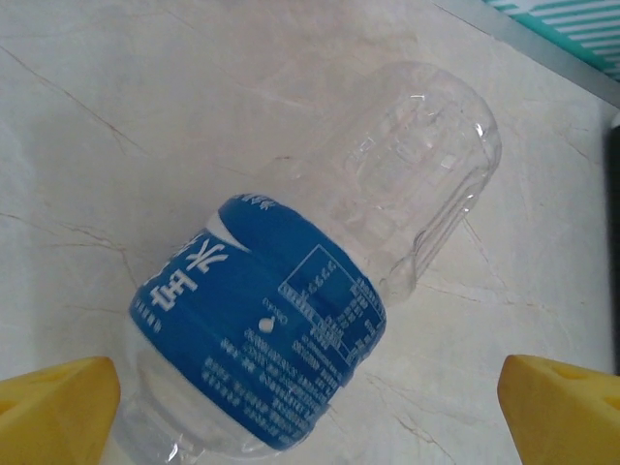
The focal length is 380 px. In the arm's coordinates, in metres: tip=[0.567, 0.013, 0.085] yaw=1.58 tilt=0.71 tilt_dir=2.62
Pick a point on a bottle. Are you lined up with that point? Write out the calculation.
Bottle: at (291, 320)
Spot straight below the gripper: (307, 377)
Gap right in the image ~ -0.008 m
Gap up in the image ~ 0.014 m
Image right, in the arm's axes = (cos(yaw), sin(yaw)) = (cos(1.58), sin(1.58)) = (-0.009, 1.000)
Image up, in the arm's axes = (-sin(yaw), cos(yaw)) = (-1.000, -0.009)
Move = gap right * image right + gap up * image up = -0.008 * (-0.009, 1.000) + 0.014 * (-1.000, -0.009) = (-0.014, -0.008) m
New position = tip + move = (0.567, 0.013) + (-0.014, -0.008) = (0.553, 0.005) m
Distance to move = sqrt((-0.014)**2 + (-0.008)**2) = 0.016 m
Lined up (within 0.02 m)? 0.016 < 0.02, so yes
